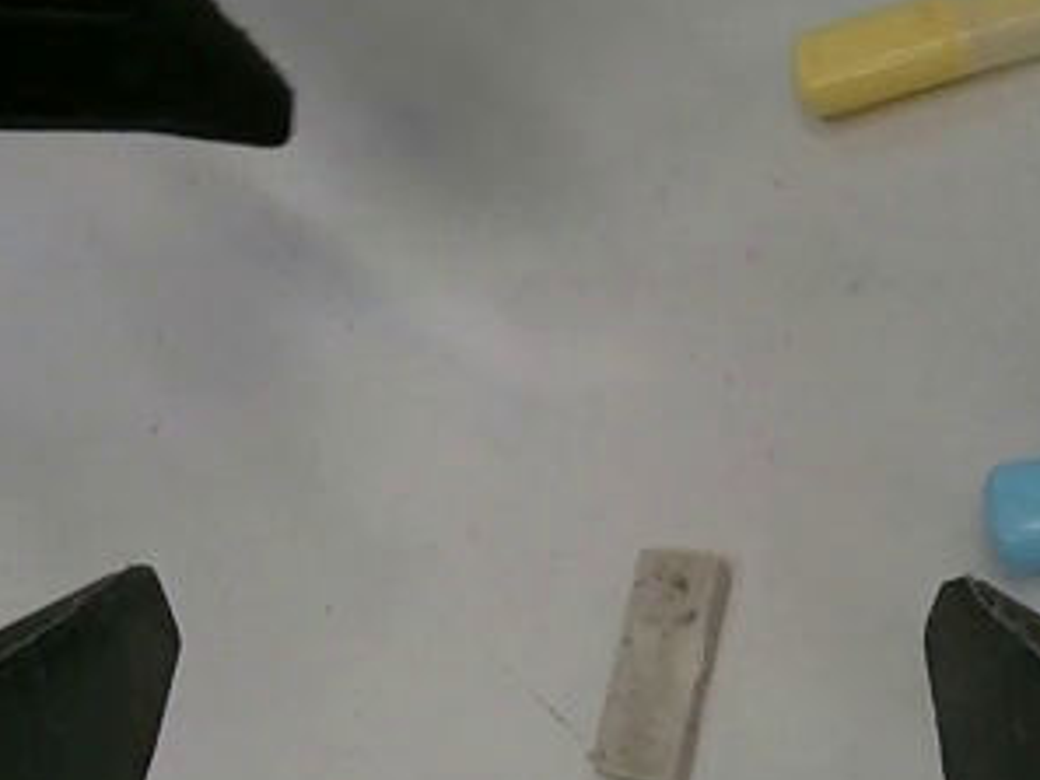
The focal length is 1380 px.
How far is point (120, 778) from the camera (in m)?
0.135
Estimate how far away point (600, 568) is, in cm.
34.2
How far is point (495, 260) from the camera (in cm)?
39.2
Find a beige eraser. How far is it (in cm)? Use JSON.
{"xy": [681, 596], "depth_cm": 31.9}
